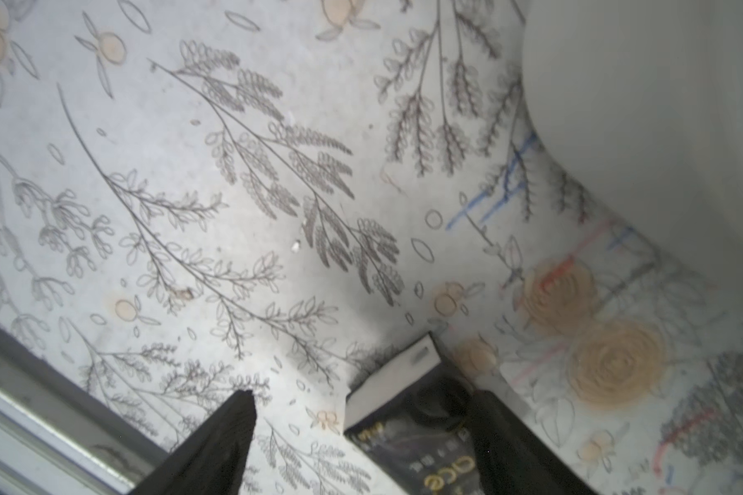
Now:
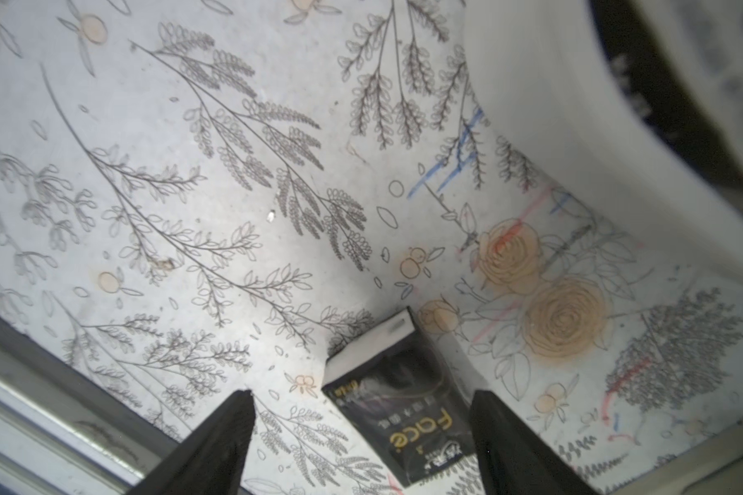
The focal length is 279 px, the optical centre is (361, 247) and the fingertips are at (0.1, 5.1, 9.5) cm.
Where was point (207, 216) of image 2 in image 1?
[228, 246]
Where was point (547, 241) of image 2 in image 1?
[602, 279]
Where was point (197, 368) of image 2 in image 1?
[215, 399]
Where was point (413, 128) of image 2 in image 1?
[455, 154]
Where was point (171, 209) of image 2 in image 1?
[191, 238]
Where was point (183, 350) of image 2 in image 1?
[201, 380]
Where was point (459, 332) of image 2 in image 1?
[497, 374]
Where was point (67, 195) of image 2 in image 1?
[84, 221]
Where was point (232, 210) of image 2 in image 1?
[254, 239]
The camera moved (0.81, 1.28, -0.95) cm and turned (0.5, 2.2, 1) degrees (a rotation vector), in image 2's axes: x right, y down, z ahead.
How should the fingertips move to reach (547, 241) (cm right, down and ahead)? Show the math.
Match in image 1: (602, 279)
Lens distortion: small
Corrected for the turn = (602, 279) rotated by (-0.5, -2.2, -1) degrees = (585, 276)
Disparity in x = 585 - 547 = 38 px
Pixels from centre = 585 - 361 = 224 px
Depth = (focal length * move right - pixels from centre * move ahead) / disparity = (279 * 0.81 - 224 * (-0.95)) / 38 = (225.99 - (-212.8)) / 38 = 438.79 / 38 = 11.5 cm
Right of the camera = (x - centre x) * depth / focal length = (547 - 361) * 11.5 / 279 = 7.7 cm
Down from the camera = (y - centre y) * depth / focal length = (241 - 247) * 11.5 / 279 = -0.2 cm
From the fingertips = (right, down, depth) - fingertips = (7.7, -0.2, 11.5) - (0.1, 5.1, 9.5) = (7.6, -5.3, 2.0) cm
Between the fingers? no
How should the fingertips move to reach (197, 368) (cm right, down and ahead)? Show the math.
Match in image 1: (215, 399)
Lens distortion: small
Corrected for the turn = (215, 399) rotated by (-0.5, -2.2, -1) degrees = (203, 408)
Disparity in y = 408 - 368 = 40 px
Pixels from centre = 408 - 247 = 161 px
Depth = (focal length * move down - pixels from centre * move ahead) / disparity = (279 * 1.28 - 161 * (-0.95)) / 40 = (357.12 - (-152.95)) / 40 = 510.07 / 40 = 12.8 cm
Right of the camera ≈ -7.5 cm
Down from the camera ≈ 5.2 cm
From the fingertips = (right, down, depth) - fingertips = (-7.5, 5.2, 12.8) - (0.1, 5.1, 9.5) = (-7.6, 0.1, 3.3) cm
Between the fingers? no
